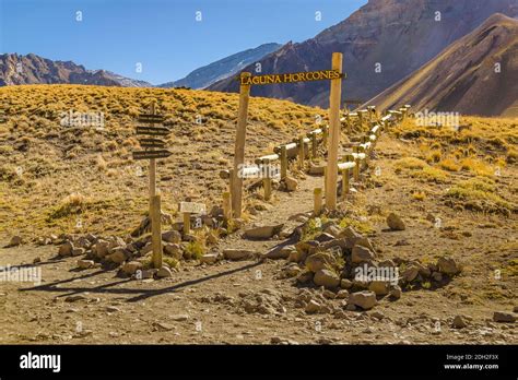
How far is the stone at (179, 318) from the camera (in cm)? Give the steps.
Edge pixels: (169, 318), (189, 317)
Actual size ≈ 28.7 cm
Size in the image = sqrt((189 - 169)^2 + (318 - 317)^2) = 20 px
Focal length ≈ 570 px
Distance from the camera = focal length * actual size / size in the image = 570 * 28.7 / 20 = 818.0 cm
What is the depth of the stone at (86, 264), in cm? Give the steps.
Edge pixels: (77, 264), (94, 264)
Actual size ≈ 36.6 cm
Size in the image = 94 - 77 = 17 px
Distance from the camera = focal length * actual size / size in the image = 570 * 36.6 / 17 = 1227.2 cm
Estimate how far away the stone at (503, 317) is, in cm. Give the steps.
Edge pixels: (492, 317), (517, 317)
Actual size ≈ 34.7 cm
Size in the image = 517 - 492 = 25 px
Distance from the camera = focal length * actual size / size in the image = 570 * 34.7 / 25 = 791.2 cm
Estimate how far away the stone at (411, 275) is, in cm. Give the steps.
Edge pixels: (402, 274), (418, 274)
Actual size ≈ 26.6 cm
Size in the image = 418 - 402 = 16 px
Distance from the camera = focal length * actual size / size in the image = 570 * 26.6 / 16 = 947.6 cm
